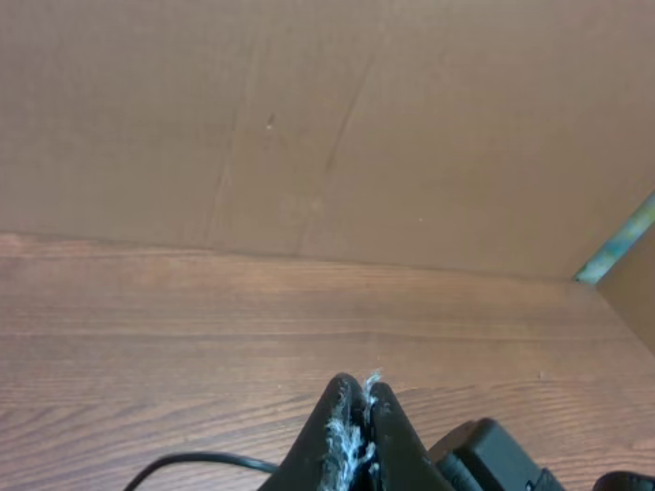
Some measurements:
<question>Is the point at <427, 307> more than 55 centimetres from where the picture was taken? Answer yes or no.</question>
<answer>yes</answer>
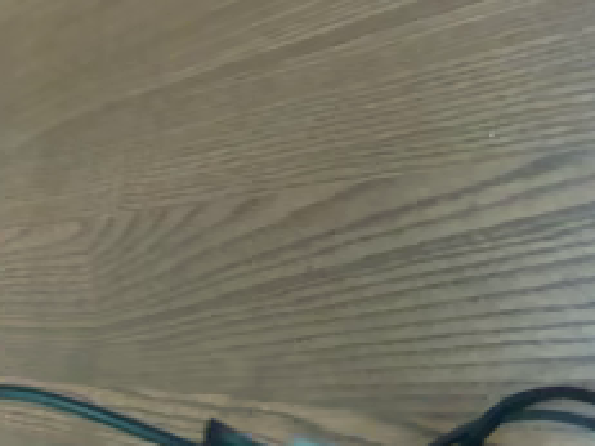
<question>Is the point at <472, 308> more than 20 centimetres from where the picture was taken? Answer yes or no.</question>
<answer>yes</answer>
